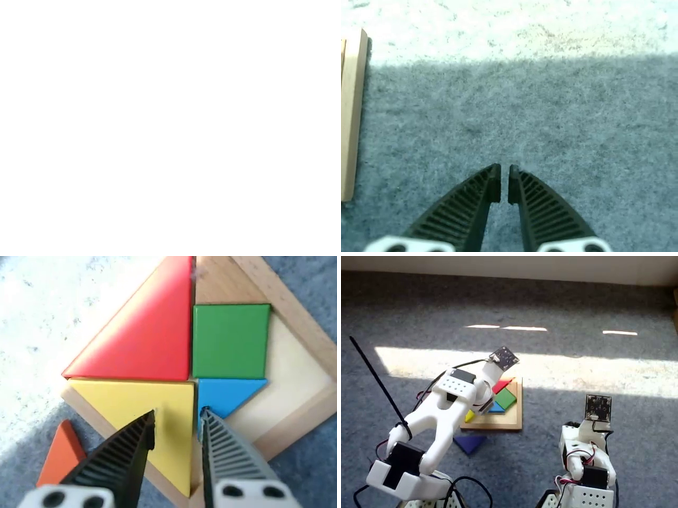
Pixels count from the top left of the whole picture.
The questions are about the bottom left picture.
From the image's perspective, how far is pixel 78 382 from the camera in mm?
131

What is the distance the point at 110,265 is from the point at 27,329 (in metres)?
0.059

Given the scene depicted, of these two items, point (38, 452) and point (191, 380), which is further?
point (38, 452)

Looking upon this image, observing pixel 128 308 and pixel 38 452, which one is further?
pixel 38 452

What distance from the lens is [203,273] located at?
114 millimetres

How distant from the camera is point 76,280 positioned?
0.127 metres

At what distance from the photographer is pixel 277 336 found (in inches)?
4.74

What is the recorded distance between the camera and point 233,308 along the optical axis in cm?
11.3

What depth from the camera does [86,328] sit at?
12.5 centimetres

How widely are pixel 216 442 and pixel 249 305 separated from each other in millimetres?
65

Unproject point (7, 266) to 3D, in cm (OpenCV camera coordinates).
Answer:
(-8.7, -6.3, 12.9)

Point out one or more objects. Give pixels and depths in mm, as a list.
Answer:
- tray (301, 386): 124 mm
- orange triangle (63, 453): 142 mm

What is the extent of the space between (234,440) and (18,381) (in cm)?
12.8

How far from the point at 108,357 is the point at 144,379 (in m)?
0.022

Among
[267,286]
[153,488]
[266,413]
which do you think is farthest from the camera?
[153,488]

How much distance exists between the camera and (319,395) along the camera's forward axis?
12.3cm

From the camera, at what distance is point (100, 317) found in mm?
122

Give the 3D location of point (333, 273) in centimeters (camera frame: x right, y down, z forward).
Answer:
(7.8, -5.1, 11.3)
